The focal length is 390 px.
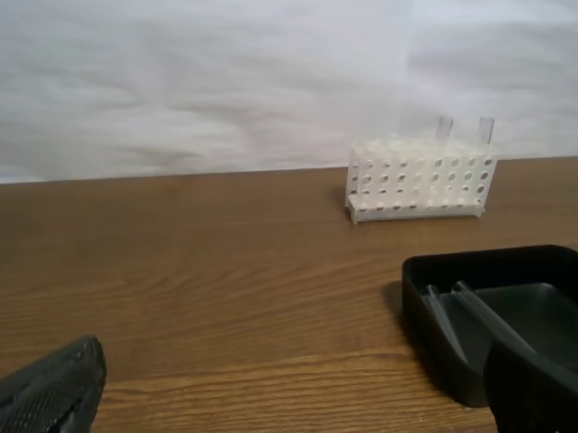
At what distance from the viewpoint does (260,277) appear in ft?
1.313

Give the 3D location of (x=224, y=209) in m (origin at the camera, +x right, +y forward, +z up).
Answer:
(-0.086, 0.526, 0.009)

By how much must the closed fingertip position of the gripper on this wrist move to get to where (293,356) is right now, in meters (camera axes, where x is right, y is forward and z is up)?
(0.002, 0.216, -0.077)

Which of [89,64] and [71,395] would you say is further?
[89,64]

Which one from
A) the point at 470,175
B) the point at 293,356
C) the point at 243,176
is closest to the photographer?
the point at 293,356

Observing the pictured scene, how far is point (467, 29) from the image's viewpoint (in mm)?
576

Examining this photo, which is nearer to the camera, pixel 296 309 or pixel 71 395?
pixel 71 395

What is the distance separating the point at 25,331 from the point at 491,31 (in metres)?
0.698

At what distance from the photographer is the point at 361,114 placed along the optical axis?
0.619 meters

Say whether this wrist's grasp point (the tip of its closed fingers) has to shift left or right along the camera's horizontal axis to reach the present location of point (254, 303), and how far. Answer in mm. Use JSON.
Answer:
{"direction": "left", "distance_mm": 33}

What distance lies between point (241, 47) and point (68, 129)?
278mm

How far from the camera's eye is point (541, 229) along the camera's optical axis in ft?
1.610

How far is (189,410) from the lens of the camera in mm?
270

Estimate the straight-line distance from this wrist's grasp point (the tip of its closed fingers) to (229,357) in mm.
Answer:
233

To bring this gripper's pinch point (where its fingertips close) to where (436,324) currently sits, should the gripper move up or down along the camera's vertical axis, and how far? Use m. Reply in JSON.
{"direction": "down", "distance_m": 0.045}

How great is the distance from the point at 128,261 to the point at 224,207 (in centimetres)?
15.2

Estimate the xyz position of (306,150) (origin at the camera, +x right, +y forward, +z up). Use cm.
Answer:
(2.9, 63.7, 10.7)

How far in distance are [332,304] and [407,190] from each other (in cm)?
19.5

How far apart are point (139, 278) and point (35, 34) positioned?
36.2 cm

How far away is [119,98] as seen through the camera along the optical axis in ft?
1.822

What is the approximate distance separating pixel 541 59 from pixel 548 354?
1.669 feet

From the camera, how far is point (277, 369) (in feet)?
0.987

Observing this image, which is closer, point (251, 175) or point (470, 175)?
point (470, 175)

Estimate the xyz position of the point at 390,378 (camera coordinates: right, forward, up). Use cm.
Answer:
(7.8, 29.5, -12.4)

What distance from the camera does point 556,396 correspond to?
0.070m

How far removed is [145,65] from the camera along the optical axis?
53.8 cm

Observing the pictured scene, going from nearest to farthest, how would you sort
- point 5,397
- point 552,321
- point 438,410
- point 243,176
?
1. point 5,397
2. point 438,410
3. point 552,321
4. point 243,176
